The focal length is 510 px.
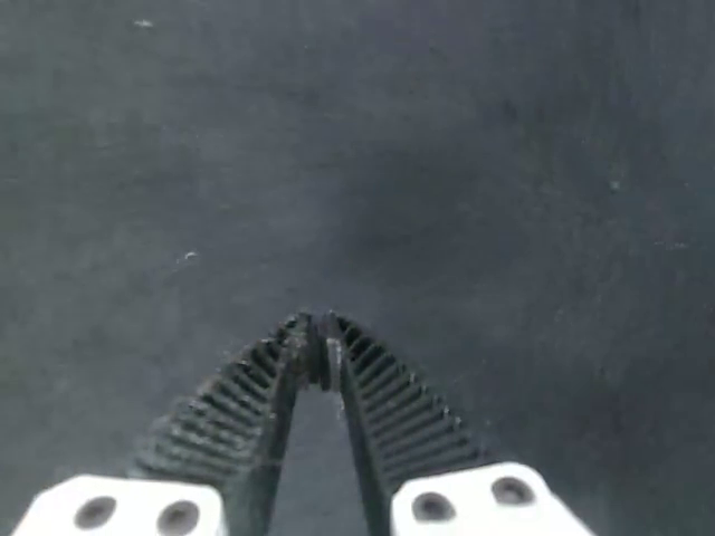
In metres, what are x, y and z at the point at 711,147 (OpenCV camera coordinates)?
(0.103, -0.032, 0.145)

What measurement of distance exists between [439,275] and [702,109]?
8.7 centimetres

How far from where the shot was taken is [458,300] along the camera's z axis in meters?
0.15

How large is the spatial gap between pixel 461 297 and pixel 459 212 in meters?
0.03

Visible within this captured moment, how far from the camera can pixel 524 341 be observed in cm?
15.1

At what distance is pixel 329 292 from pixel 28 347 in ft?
0.29

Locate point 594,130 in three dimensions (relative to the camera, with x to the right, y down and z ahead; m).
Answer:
(0.068, -0.036, 0.143)

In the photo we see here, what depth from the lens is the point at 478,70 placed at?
0.14 meters

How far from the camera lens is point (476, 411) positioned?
0.15 metres

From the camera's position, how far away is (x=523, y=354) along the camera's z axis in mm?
151

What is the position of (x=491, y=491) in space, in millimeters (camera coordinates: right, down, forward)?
(21, 35, 76)

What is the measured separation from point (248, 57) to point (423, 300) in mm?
83

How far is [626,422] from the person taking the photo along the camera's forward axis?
0.511 ft

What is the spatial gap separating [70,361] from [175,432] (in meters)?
0.08

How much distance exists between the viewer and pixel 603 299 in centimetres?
15.0

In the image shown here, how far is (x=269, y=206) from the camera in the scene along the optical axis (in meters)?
0.14

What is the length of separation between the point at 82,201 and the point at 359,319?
0.08 m

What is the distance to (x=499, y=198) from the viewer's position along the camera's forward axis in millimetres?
145
